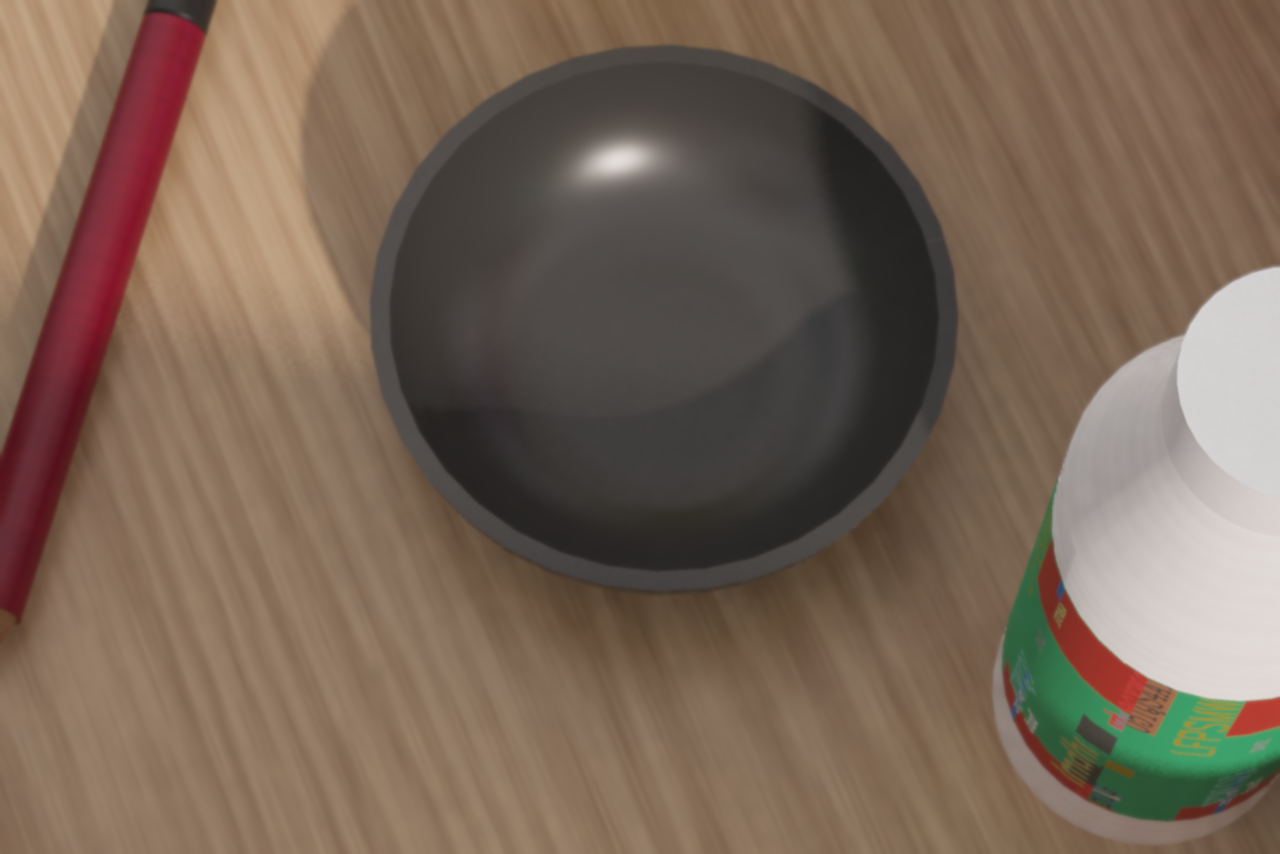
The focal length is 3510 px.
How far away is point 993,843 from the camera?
53.4 centimetres

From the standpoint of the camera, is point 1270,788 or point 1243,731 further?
point 1270,788

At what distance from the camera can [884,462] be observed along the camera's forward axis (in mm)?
535

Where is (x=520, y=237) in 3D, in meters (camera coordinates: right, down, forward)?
(-0.019, -0.030, 0.561)

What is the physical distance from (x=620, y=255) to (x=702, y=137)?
2.3 cm

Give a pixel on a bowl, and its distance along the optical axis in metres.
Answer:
(663, 319), 0.559 metres

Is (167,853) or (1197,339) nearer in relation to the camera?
(1197,339)

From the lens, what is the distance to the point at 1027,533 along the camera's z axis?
551 mm

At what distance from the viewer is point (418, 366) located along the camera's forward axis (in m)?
0.544

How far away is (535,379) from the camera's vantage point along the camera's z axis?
556mm

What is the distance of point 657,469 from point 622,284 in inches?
1.26

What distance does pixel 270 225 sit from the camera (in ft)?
1.867

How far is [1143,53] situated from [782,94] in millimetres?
69

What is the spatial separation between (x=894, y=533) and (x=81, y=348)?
13.1 cm

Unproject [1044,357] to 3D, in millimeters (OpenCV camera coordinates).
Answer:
(65, -11, 562)

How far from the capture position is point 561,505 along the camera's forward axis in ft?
1.791

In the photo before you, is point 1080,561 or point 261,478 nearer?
point 1080,561

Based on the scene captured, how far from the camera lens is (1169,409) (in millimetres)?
422
